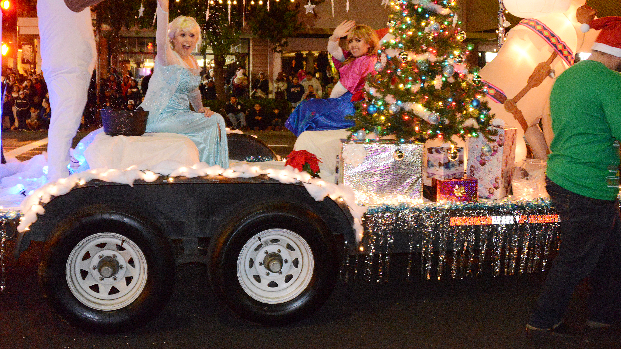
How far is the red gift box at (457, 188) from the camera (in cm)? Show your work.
Endpoints: (433, 186), (477, 186)
Actual size ~ 31.3 cm
Apparent size = 477 - 433 = 44 px
Focal length ~ 590 px
Distance from the camera = focal length * actual size / apparent size = 590 * 31.3 / 44 = 419.7 cm
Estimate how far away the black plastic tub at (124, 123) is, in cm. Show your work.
Endpoints: (101, 121), (146, 124)
Actual size ~ 35.2 cm
Apparent size = sqrt((146 - 101)**2 + (124 - 121)**2) = 45 px
Distance from the camera = focal length * actual size / apparent size = 590 * 35.2 / 45 = 461.5 cm
